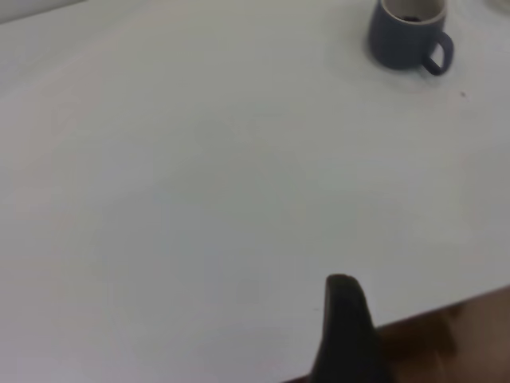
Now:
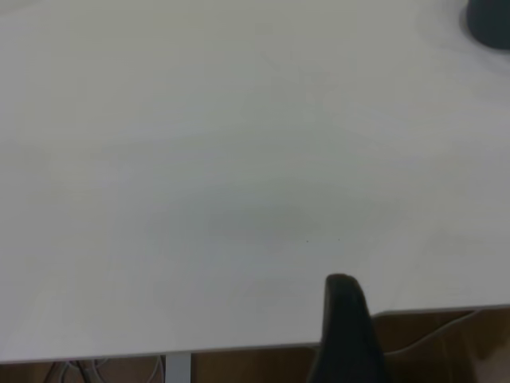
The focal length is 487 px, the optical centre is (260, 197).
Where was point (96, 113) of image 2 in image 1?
[60, 209]
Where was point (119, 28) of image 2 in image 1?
[60, 119]
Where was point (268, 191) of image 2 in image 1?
[235, 248]
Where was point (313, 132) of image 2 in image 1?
[261, 182]
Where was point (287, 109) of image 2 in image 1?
[234, 166]
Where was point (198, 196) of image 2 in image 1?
[174, 267]
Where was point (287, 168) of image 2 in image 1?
[246, 222]
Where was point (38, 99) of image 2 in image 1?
[2, 207]
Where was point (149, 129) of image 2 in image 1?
[114, 213]
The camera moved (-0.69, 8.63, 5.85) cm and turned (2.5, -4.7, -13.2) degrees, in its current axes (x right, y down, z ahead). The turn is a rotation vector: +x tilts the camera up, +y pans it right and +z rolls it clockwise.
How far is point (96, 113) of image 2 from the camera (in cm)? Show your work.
Same point in image 1: (60, 209)
Lens distortion: small
With the camera's turn undone = (60, 209) rotated by (-2.5, 4.7, 13.2) degrees = (105, 189)
Parallax in y = 189 − 113 = 76 px
Pixels from centre = 189 − 197 = -8 px
Depth = (focal length × move down − pixels from centre × move ahead) ÷ parallax = (487 × 8.63 − (-8) × 5.85) ÷ 76 = (4202.81 − (-46.8)) ÷ 76 = 4249.61 ÷ 76 = 55.9 cm
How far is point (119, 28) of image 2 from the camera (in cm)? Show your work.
Same point in image 1: (60, 119)
Lens distortion: small
With the camera's turn undone = (60, 119) rotated by (-2.5, 4.7, 13.2) degrees = (126, 105)
Parallax in y = 105 − 28 = 77 px
Pixels from centre = 105 − 197 = -92 px
Depth = (focal length × move down − pixels from centre × move ahead) ÷ parallax = (487 × 8.63 − (-92) × 5.85) ÷ 77 = (4202.81 − (-538.2)) ÷ 77 = 4741.01 ÷ 77 = 61.6 cm
